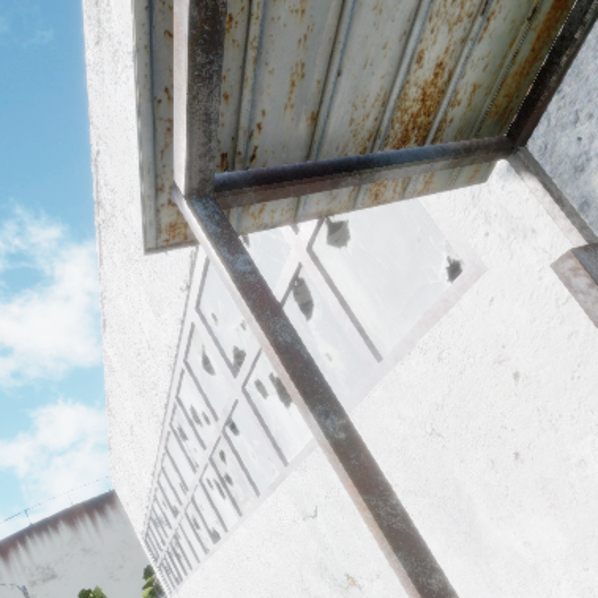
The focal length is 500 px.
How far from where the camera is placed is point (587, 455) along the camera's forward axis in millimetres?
2235

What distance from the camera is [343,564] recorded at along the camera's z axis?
499 cm

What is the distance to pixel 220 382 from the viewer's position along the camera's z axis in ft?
49.4

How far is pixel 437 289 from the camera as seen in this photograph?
18661mm

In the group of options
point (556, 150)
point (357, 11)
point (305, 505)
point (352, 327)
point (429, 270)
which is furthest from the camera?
point (429, 270)

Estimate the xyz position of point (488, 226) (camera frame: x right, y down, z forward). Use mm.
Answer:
(938, -353, 2444)

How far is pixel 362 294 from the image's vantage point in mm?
14954

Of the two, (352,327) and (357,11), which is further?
(352,327)

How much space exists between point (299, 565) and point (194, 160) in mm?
6054

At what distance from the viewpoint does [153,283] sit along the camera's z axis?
24.3ft

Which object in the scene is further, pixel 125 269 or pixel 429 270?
pixel 429 270

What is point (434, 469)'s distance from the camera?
3.29m

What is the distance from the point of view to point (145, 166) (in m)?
1.37

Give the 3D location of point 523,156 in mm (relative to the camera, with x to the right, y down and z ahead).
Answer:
(934, -583, 2071)

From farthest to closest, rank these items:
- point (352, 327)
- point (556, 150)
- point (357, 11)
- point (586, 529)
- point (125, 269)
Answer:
point (125, 269), point (352, 327), point (586, 529), point (556, 150), point (357, 11)

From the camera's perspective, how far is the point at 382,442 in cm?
374

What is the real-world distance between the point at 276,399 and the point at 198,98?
19325 millimetres

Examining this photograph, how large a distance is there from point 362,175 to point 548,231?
1.02m

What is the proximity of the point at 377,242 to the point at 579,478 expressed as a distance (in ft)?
34.3

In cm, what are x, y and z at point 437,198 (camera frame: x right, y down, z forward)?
(74, -52, 268)

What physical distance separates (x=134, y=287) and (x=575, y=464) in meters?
7.18

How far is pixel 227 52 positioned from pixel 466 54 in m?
0.84

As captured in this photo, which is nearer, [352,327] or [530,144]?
[530,144]
